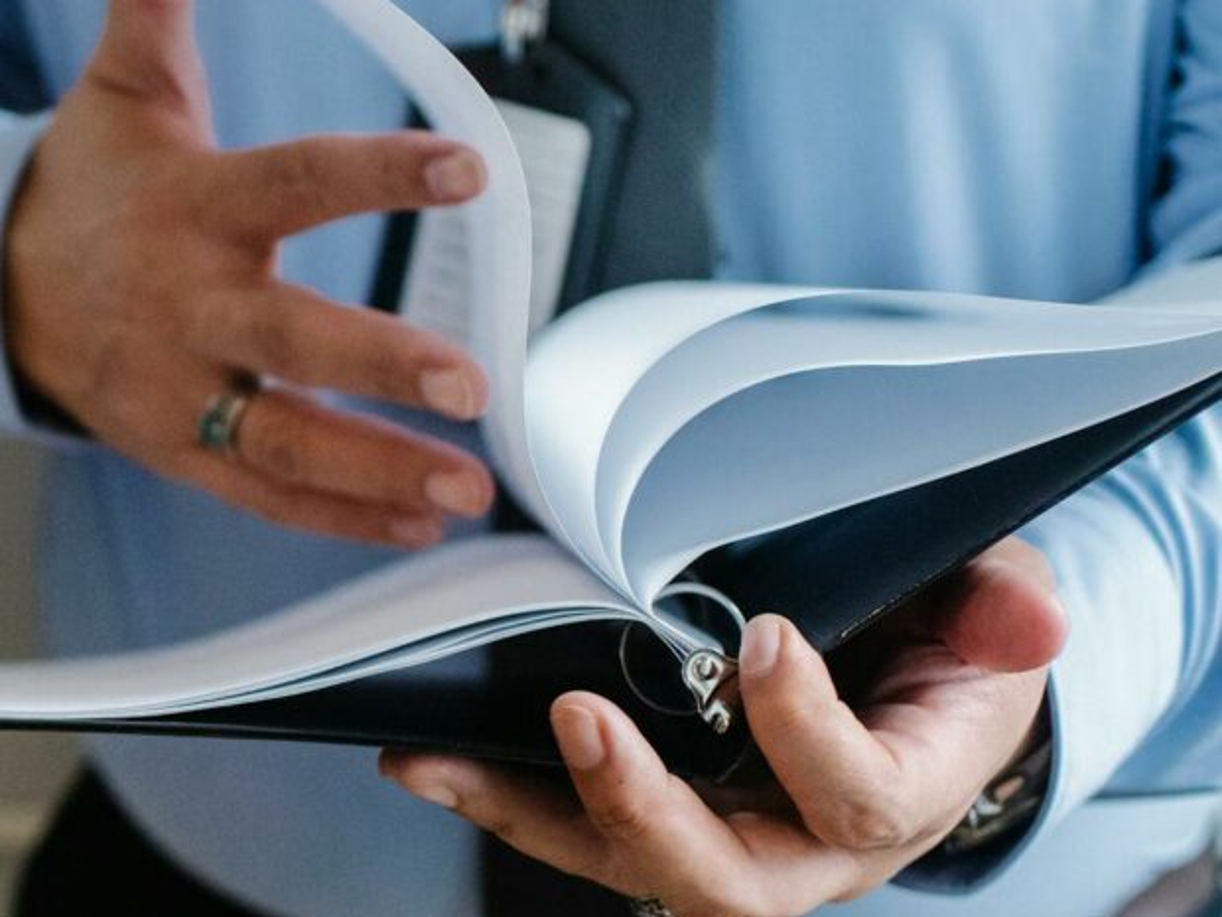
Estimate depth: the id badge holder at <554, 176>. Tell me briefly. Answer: Its depth is about 28.7 in.
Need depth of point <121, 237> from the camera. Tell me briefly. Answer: Maybe 28.4 in.
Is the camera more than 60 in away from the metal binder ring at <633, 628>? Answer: No
